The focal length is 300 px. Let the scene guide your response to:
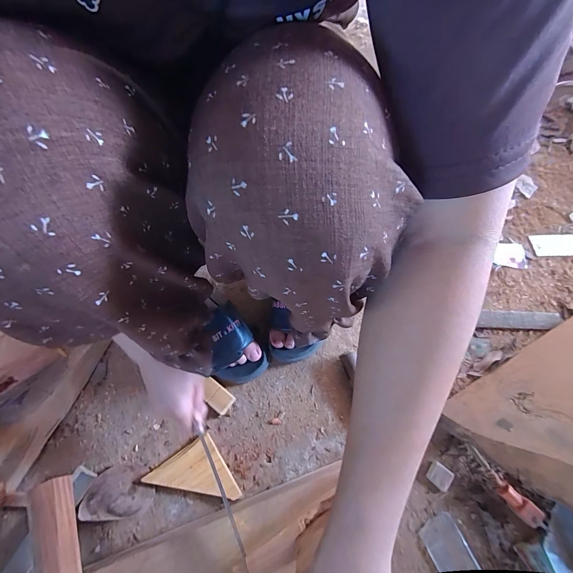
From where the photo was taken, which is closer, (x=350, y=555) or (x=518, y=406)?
(x=350, y=555)

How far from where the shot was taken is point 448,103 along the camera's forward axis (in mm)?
134

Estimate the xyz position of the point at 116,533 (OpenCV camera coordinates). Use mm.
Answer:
(-256, 371, 444)

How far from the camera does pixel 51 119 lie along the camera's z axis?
0.338 feet

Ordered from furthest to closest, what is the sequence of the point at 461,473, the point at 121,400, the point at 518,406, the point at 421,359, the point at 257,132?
1. the point at 121,400
2. the point at 461,473
3. the point at 518,406
4. the point at 421,359
5. the point at 257,132

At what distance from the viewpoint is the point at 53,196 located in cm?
10.7

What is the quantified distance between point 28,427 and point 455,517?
686 mm

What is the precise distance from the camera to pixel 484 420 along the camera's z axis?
1.345 feet

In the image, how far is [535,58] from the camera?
0.389 ft

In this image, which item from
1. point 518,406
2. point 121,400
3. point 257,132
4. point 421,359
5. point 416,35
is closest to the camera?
point 257,132

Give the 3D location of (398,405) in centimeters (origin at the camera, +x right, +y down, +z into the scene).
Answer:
(6.9, 7.3, 18.2)

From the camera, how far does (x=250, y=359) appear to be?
19.94 inches

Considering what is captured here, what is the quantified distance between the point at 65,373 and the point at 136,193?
0.530 meters

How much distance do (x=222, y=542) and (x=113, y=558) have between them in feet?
0.466

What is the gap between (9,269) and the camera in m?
0.110

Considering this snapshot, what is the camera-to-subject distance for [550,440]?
338 mm

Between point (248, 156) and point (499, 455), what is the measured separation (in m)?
0.454

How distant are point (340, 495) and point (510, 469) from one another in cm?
27.8

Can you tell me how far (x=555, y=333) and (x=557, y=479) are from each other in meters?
0.336

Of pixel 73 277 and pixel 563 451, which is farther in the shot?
pixel 563 451

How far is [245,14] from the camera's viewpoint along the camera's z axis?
16.7 cm

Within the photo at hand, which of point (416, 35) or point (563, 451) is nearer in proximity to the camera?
point (416, 35)

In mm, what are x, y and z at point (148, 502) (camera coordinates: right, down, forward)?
(-209, 327, 448)
